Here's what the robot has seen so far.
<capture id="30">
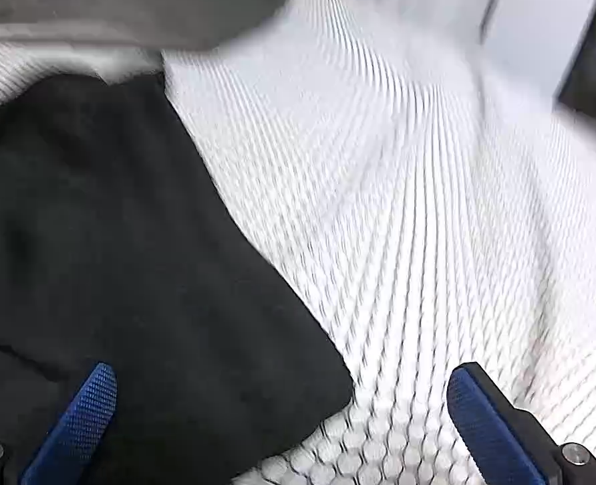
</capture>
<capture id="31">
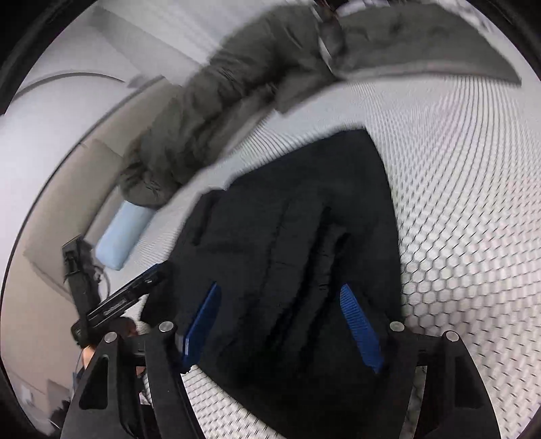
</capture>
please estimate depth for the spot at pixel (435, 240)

around 122 mm

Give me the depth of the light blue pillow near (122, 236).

around 706 mm

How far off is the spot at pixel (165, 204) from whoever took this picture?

around 702 mm

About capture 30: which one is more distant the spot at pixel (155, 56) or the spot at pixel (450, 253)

the spot at pixel (155, 56)

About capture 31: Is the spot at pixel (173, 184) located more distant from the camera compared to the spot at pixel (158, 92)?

nope

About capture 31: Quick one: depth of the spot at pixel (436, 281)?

around 108 mm

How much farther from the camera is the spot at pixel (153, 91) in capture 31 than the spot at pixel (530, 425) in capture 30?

1225 mm

